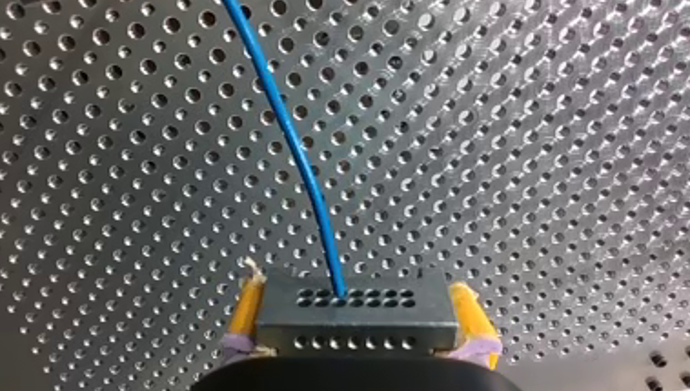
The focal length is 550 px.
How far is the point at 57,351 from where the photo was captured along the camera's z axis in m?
0.411

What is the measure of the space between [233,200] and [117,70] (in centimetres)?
10.3

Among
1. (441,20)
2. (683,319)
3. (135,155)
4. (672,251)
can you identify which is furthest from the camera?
(683,319)

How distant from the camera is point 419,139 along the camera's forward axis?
35.0 centimetres

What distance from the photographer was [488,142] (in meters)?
0.349

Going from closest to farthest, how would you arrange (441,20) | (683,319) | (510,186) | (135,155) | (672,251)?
(441,20), (135,155), (510,186), (672,251), (683,319)

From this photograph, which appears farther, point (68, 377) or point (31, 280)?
point (68, 377)

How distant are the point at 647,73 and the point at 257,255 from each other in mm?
274

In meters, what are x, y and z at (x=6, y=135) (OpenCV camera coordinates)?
(-0.202, -0.036, 0.332)

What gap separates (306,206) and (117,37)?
14.9cm

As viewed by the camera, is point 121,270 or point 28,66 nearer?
point 28,66

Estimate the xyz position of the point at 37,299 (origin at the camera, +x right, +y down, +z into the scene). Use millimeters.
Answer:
(-217, 73, 388)

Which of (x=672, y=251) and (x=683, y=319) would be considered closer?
(x=672, y=251)

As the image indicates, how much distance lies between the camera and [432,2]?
30.9 cm

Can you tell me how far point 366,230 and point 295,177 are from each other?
0.209 ft

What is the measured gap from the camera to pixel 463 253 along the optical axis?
1.270ft

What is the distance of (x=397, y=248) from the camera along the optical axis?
15.19 inches

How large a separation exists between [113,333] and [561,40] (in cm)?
36.4

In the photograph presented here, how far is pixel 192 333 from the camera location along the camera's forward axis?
0.409 metres

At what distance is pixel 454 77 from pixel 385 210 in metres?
0.097

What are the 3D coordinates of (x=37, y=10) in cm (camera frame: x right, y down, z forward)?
(-16.6, -10.0, 30.2)

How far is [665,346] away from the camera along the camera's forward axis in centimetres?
43.9

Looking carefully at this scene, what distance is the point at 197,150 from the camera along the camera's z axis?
34.2 cm
